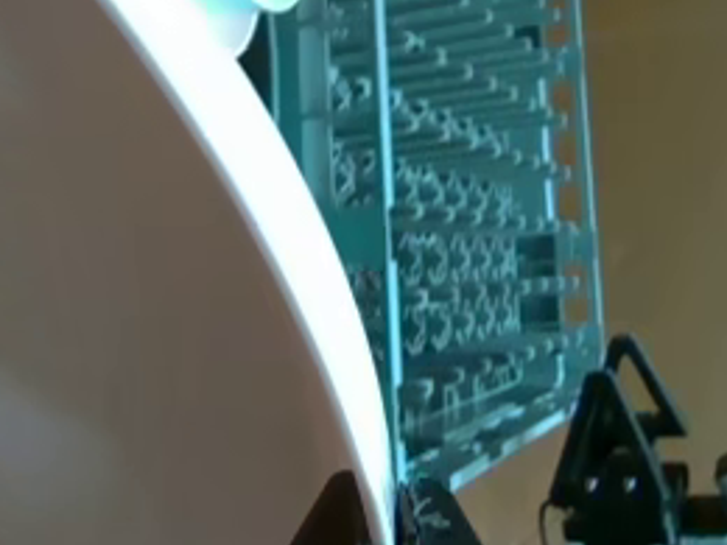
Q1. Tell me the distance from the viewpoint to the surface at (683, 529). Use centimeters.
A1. 52.9 cm

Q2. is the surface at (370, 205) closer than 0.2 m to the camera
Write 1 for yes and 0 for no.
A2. 0

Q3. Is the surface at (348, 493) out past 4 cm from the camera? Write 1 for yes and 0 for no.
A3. 1

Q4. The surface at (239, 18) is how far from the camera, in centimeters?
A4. 43.4 cm

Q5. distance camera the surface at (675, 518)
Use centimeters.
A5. 51.9 cm

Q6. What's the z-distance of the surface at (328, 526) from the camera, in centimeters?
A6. 8.0 cm

